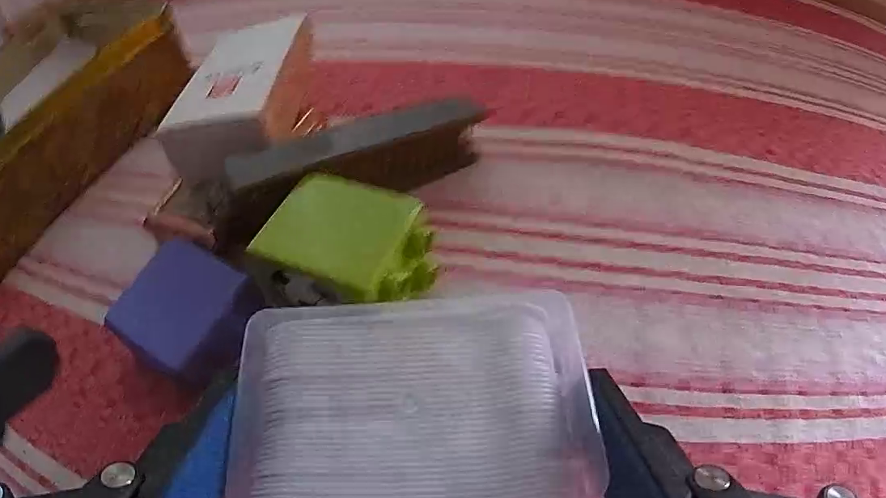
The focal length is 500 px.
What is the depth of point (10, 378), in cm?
8.1
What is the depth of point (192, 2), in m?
0.362
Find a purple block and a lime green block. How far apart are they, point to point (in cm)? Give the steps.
Purple block: at (184, 314), depth ≈ 13.0 cm
Lime green block: at (363, 241), depth ≈ 12.7 cm
Offset across the image ≈ 5.6 cm
Depth offset = 13.0 - 12.7 = 0.3 cm
Total distance = sqrt(offset across the image^2 + depth offset^2) = sqrt(5.6^2 + 0.3^2) = 5.6 cm
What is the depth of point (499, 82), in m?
0.220
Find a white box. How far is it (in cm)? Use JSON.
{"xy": [246, 99], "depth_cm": 15.3}
